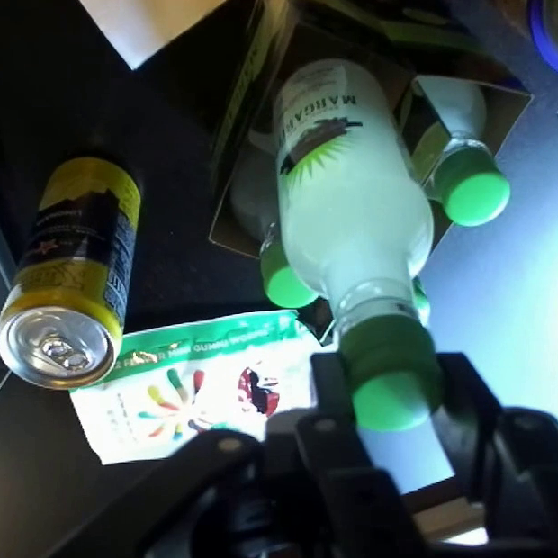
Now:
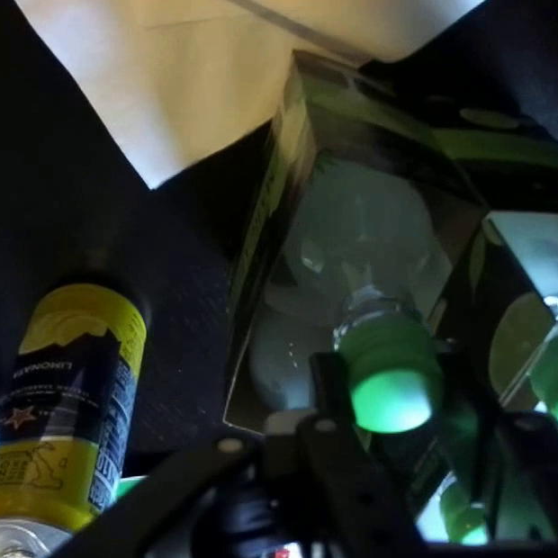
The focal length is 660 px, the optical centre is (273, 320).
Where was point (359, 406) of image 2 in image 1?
moved
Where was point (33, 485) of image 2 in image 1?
[62, 285]
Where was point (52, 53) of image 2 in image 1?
out of view
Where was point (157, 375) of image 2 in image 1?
[153, 238]
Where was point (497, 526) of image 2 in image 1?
on the gripper
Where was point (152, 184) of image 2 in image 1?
[134, 65]
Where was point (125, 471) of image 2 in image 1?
[135, 328]
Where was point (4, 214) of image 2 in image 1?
[15, 101]
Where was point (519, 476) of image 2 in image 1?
on the gripper
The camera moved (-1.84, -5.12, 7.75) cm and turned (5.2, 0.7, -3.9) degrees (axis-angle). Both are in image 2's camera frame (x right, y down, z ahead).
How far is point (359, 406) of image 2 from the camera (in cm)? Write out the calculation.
Match in image 1: it moved, so can't triangulate
Depth: about 15.6 cm
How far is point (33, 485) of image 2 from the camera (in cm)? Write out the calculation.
Match in image 1: (62, 285)
Lens distortion: small
Without the rotation = (62, 285) rotated by (-5.2, -0.7, 3.9) degrees = (54, 330)
Shift in y = 330 - 485 = -155 px
Pixels from centre = 330 - 320 = 10 px
Depth = (focal length * move down - pixels from centre * move ahead) / shift = (660 * (-5.12) - 10 * 7.75) / (-155) = (-3379.2 - 77.5) / (-155) = -3456.7 / (-155) = 22.3 cm
